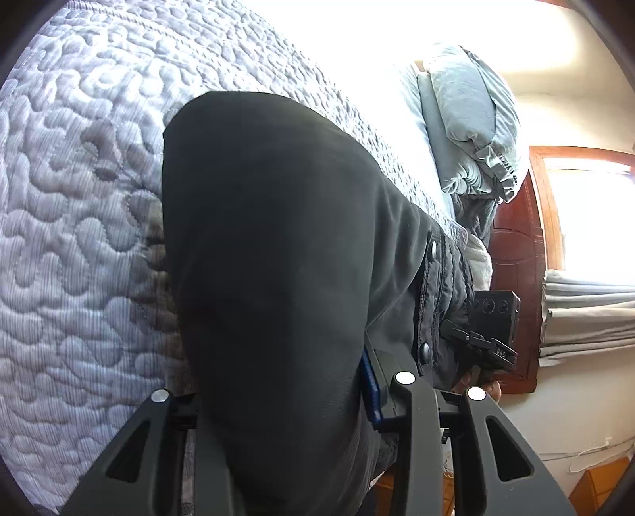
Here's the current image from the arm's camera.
how about the point at <127, 263>, is it farther than 200 mm from the camera
True or false?
Answer: false
Can you measure the point at <363, 189> to the point at <236, 78>? Reply in plain English.
Answer: My estimate is 194 mm.
what is distance of the point at <236, 78> to the camera
Reply in plain English.
Answer: Approximately 171 mm.
